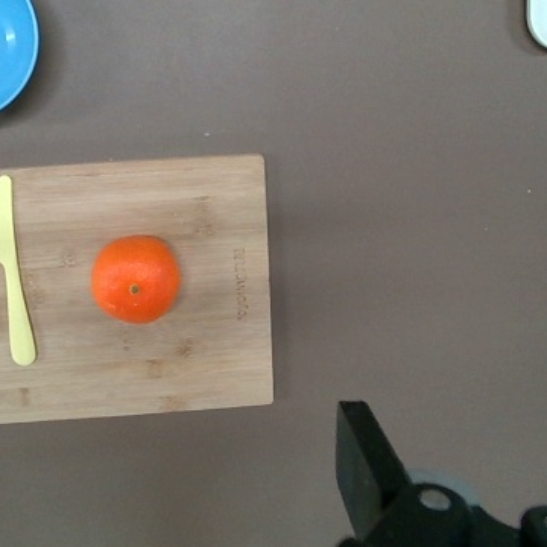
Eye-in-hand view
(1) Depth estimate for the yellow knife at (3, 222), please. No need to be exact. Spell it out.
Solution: Five hundred nineteen millimetres
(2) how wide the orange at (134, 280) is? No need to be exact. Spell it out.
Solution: Seventy-two millimetres
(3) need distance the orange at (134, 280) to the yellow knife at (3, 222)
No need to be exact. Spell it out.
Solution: One hundred thirty-six millimetres
